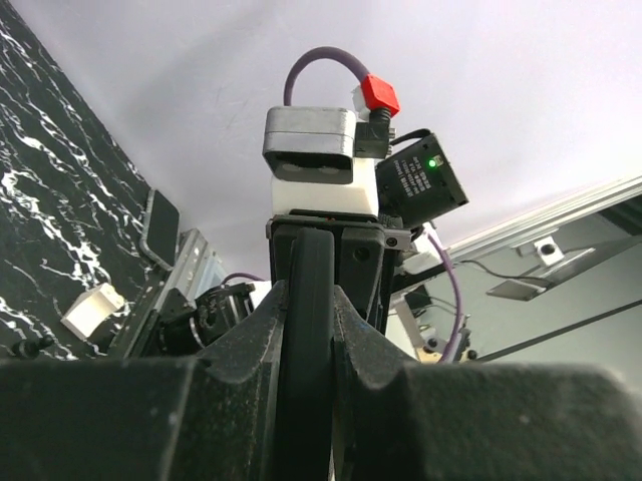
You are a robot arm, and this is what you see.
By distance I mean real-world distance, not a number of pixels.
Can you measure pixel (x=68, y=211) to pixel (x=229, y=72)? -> Roughly 325 millimeters.
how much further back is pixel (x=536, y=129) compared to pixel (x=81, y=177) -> By about 166 millimeters.
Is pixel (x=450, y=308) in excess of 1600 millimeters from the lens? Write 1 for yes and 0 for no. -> 1
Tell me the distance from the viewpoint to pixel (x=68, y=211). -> It's 495 millimeters away.
